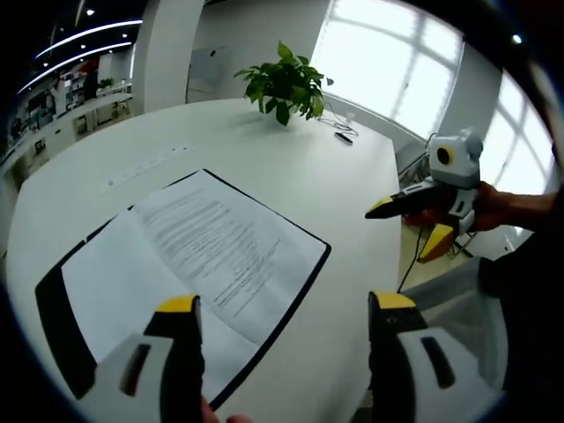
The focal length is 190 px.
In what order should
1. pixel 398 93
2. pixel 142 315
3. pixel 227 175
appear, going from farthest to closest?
pixel 398 93, pixel 227 175, pixel 142 315

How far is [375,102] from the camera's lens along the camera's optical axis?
1768 mm

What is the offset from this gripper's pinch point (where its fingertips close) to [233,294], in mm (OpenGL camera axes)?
(-63, -40, -83)

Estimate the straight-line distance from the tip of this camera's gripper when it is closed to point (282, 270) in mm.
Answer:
124

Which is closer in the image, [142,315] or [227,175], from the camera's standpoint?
[142,315]

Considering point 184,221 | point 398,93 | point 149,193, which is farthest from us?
point 398,93

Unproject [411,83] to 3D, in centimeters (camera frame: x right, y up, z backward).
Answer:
(150.0, 150.8, -139.0)

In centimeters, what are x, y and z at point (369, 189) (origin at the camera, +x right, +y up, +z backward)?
(25.2, 6.4, -50.6)

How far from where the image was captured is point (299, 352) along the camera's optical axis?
0.560 ft

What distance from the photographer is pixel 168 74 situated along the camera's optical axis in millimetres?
1689

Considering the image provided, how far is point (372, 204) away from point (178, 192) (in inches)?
17.77

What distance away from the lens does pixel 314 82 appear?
65.8 cm

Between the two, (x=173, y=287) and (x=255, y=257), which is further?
(x=255, y=257)

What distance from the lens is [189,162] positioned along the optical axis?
0.40 meters

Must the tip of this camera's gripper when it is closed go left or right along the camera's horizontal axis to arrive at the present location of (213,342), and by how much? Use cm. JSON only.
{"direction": "left", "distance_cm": 7.8}

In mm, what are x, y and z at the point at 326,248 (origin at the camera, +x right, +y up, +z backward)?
(71, -62, -302)

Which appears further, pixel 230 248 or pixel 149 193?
pixel 149 193

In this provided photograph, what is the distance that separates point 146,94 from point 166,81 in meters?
0.35

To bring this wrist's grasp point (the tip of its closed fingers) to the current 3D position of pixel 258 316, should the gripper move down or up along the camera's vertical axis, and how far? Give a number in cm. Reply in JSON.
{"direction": "down", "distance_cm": 6.1}

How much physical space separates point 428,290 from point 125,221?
50.4 centimetres

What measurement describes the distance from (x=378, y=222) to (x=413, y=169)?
1974 mm

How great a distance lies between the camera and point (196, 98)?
267.9cm

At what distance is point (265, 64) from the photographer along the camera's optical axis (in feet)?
1.86

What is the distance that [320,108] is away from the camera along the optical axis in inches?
29.53

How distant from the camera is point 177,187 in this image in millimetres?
314

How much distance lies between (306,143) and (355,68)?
1.92m

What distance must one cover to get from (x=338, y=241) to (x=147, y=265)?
1.016 ft
